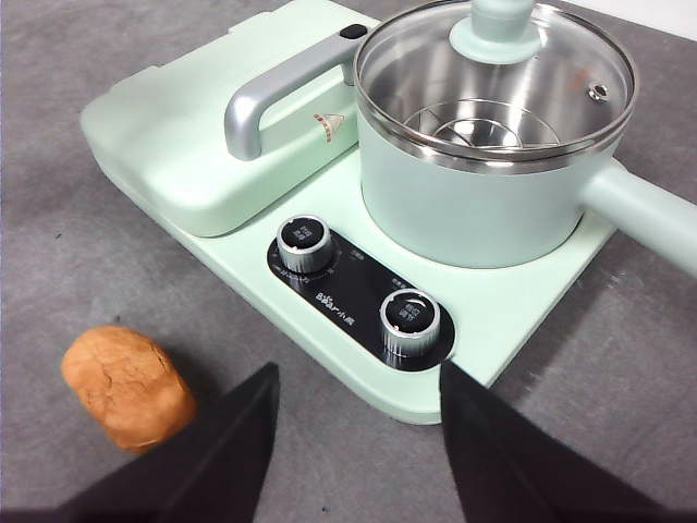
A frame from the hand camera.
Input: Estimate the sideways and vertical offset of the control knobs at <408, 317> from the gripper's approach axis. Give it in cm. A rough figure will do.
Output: The gripper should go 3 cm to the right and 5 cm down.
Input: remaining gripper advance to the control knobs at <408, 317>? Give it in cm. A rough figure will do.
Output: Still 13 cm.
